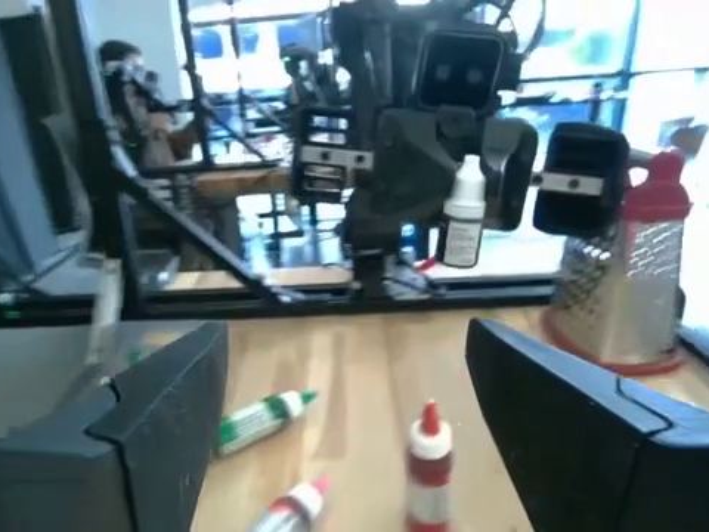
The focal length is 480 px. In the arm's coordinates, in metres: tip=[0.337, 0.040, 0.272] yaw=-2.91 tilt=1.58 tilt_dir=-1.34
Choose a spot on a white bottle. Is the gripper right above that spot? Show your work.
White bottle: pixel (464, 212)
Spot straight below the gripper: below the image
Error right in the image ≈ 0.052 m
Error up in the image ≈ 0.100 m
Image right, in the arm's axes = (cos(yaw), sin(yaw)) = (cos(-2.91), sin(-2.91)) = (-0.973, -0.230)
Image up, in the arm's axes = (-sin(yaw), cos(yaw)) = (0.230, -0.973)
Move = error right * image right + error up * image up = 0.052 * (-0.973, -0.230) + 0.100 * (0.230, -0.973) = (-0.028, -0.109) m
Target = tip + move = (0.337, 0.040) + (-0.028, -0.109) = (0.309, -0.069) m
Length of the move = sqrt((-0.028)^2 + (-0.109)^2) = 0.113 m
Lined up (within 0.02 m)? 0.113 >= 0.02, so no
